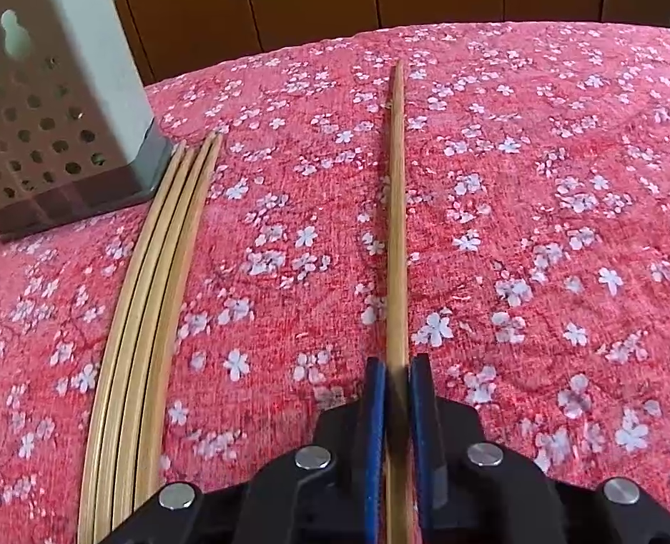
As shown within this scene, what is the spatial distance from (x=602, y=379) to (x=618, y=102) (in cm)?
18.6

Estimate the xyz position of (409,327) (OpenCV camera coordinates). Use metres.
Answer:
(0.024, 0.018, 0.140)

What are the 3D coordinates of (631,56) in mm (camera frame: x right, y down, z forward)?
(218, -165, 248)

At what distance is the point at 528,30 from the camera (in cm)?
28.8

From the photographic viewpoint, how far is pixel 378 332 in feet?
0.464

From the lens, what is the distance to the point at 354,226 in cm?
17.5

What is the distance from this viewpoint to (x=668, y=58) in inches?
9.59

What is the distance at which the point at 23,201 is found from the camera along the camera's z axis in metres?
0.207

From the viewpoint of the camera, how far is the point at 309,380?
136 mm

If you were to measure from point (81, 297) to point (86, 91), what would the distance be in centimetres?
9.2

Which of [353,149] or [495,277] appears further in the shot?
[353,149]

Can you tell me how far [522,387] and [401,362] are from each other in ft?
0.122

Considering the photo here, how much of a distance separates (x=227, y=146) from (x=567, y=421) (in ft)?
0.686

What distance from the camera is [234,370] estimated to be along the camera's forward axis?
0.143 m

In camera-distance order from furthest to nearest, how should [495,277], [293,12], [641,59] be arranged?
1. [293,12]
2. [641,59]
3. [495,277]

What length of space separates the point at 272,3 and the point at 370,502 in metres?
1.391

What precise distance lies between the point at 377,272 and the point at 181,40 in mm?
1381

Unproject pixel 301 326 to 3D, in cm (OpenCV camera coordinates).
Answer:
(-1.2, 1.8, 14.9)

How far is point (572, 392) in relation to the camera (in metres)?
0.113

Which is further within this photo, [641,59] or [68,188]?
[641,59]

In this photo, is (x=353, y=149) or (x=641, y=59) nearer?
(x=353, y=149)

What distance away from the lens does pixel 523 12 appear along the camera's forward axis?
1.188 meters

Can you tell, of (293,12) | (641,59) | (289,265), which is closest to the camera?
(289,265)
